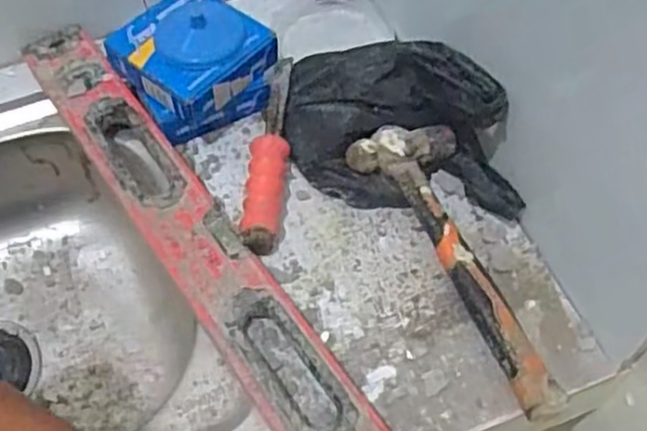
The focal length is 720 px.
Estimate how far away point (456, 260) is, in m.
0.521
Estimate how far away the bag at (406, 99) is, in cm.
60.3
